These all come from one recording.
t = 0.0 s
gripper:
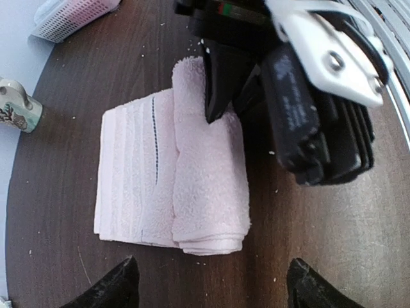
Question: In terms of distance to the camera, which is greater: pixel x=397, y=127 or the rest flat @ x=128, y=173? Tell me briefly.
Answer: The farther one is the rest flat @ x=128, y=173.

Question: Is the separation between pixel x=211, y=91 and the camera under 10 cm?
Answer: no

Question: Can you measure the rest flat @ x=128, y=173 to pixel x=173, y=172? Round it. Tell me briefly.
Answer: My estimate is 6 cm.

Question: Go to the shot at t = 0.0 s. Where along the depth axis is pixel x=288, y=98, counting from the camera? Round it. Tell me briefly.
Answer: 6 cm, roughly.

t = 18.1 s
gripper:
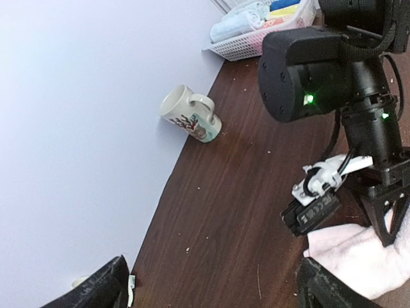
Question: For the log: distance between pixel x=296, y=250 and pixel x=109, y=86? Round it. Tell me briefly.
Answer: Approximately 51 cm.

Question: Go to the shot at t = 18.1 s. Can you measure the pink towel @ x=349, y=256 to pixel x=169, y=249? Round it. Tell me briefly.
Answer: Around 37 cm.

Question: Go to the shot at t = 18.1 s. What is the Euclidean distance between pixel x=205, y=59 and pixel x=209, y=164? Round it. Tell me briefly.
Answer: The distance is about 38 cm.

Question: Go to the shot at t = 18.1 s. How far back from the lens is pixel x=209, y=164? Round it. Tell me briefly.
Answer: The depth is 49 cm.

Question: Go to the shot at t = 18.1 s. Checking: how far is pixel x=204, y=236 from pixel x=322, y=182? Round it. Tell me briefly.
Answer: The distance is about 29 cm.

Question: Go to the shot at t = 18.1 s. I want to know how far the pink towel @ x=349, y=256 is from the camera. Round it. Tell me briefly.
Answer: Approximately 19 cm.

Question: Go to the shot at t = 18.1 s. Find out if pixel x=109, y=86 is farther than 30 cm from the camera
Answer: yes

